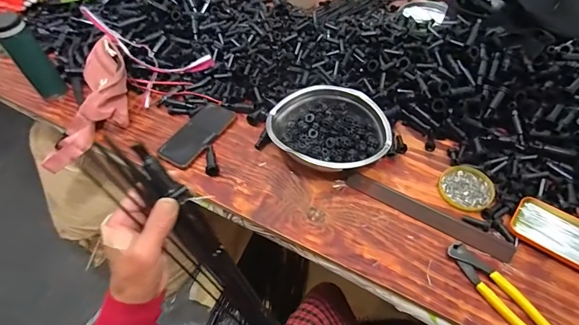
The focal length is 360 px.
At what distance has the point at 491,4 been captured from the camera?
73.0 centimetres

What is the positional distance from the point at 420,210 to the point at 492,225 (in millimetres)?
107

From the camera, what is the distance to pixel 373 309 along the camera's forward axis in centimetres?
117.9

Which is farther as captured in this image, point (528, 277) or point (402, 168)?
point (402, 168)

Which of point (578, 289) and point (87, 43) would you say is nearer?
point (578, 289)

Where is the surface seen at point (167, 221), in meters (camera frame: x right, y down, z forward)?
(-0.121, 0.059, 0.359)

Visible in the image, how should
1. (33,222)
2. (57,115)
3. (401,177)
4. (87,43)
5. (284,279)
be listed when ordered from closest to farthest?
(401,177)
(57,115)
(87,43)
(284,279)
(33,222)

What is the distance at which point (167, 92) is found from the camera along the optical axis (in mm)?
805

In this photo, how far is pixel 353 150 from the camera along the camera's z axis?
2.132ft

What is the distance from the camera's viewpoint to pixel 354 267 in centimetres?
53.6

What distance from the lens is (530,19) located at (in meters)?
0.732

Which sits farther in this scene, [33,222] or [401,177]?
[33,222]

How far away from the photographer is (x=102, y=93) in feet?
2.330

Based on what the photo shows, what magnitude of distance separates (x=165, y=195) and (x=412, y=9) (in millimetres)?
913

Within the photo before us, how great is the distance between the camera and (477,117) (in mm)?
667

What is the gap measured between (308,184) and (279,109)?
161 millimetres

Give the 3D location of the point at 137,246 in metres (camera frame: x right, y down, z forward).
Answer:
(-0.145, 0.081, 0.346)

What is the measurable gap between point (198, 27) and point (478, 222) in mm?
753

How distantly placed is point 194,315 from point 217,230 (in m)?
0.309

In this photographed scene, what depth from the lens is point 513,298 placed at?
19.45 inches

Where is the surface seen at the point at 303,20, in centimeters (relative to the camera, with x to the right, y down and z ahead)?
(3.4, -34.5, 87.5)

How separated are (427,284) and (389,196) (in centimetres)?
15.3

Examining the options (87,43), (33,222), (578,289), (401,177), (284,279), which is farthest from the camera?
(33,222)
